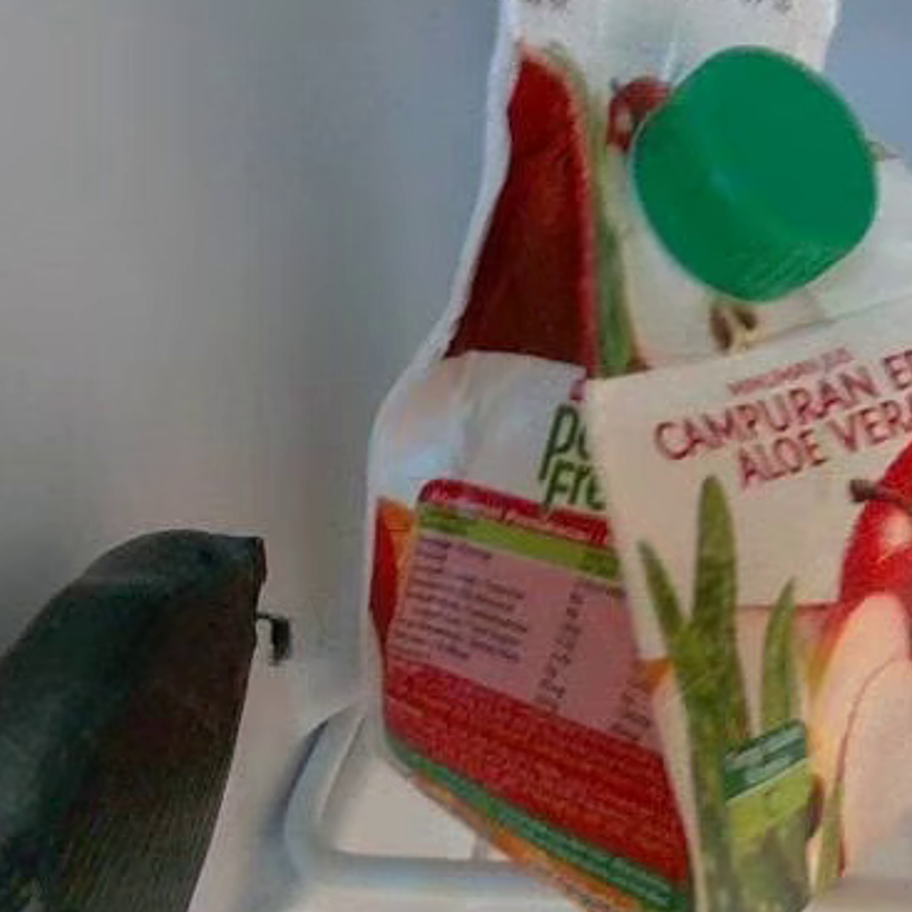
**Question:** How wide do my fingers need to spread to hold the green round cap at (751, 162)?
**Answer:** Looks like 24 mm.

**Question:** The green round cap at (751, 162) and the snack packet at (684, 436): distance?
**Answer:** It comes to 29 mm.

